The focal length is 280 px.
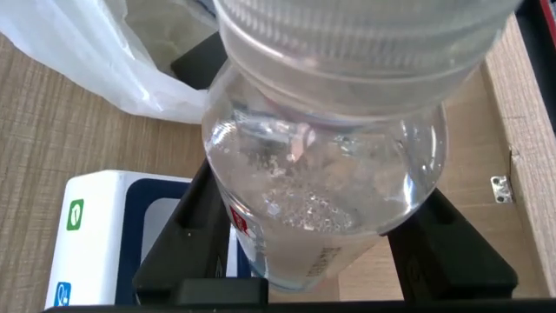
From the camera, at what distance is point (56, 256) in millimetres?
198

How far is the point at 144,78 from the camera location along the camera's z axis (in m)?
0.193

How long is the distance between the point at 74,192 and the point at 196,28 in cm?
20.8

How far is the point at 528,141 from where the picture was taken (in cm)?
20.6

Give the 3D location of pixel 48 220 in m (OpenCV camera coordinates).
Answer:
(-0.162, 0.047, 0.198)

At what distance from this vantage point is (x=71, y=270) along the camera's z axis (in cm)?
19.0

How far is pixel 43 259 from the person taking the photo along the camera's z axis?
193mm

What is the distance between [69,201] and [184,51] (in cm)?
17.9

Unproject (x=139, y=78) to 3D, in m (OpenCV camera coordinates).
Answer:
(-0.093, -0.052, 0.192)

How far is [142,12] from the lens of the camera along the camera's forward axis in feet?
0.860

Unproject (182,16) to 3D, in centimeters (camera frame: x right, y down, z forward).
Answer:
(-9.9, -14.7, 29.5)

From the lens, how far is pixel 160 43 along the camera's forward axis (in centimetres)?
27.4

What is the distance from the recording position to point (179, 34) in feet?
0.957

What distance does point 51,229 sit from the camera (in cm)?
20.0
